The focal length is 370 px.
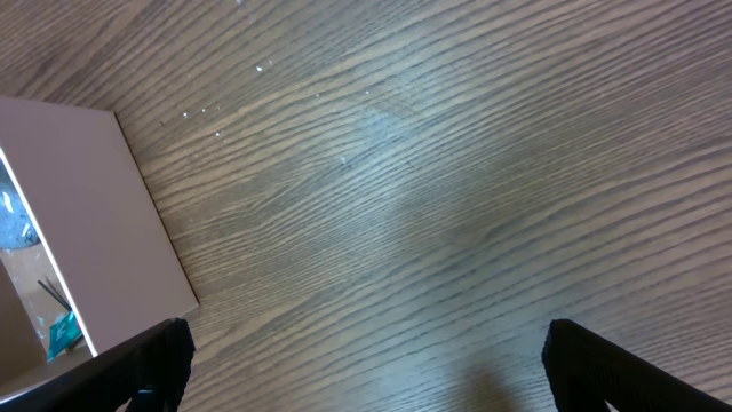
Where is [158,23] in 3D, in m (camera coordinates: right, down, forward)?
(-0.169, -0.149, 0.304)

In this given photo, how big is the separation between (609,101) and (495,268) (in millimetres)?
139

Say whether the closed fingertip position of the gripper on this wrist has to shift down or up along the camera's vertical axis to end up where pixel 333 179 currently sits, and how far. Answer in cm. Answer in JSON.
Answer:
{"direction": "up", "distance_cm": 5.5}

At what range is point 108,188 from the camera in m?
0.284

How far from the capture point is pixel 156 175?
1.055 feet

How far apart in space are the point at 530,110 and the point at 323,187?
0.162 m

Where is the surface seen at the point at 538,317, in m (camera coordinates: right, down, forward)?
(0.132, 0.085, 0.277)

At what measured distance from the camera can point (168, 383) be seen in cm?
8.6

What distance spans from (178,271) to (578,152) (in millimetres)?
331

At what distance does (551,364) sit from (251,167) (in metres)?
0.264

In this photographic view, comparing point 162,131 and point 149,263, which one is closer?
point 149,263

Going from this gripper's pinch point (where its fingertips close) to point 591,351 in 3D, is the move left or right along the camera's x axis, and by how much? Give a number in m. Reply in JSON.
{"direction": "right", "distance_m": 0.047}

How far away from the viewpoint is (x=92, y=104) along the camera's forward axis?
0.324 metres

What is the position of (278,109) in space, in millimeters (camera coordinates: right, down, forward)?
(-67, -75, 294)

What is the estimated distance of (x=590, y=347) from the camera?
0.075 meters

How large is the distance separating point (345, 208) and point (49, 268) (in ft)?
0.979

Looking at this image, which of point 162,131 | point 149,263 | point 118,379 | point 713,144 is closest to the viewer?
point 118,379

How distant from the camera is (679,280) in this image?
25.7 centimetres

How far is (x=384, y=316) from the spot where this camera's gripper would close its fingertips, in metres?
0.213

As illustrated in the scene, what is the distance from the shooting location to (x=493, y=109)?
26.5cm

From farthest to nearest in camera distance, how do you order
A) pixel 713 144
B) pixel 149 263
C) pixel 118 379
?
pixel 149 263
pixel 713 144
pixel 118 379

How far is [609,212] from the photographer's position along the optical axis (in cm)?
26.0

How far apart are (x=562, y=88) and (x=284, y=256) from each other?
244 mm

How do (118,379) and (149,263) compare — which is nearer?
(118,379)

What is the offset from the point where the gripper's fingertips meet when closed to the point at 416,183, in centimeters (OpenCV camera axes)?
(4.1, -5.1, 18.7)

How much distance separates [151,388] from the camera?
0.081 m

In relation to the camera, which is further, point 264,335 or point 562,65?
point 264,335
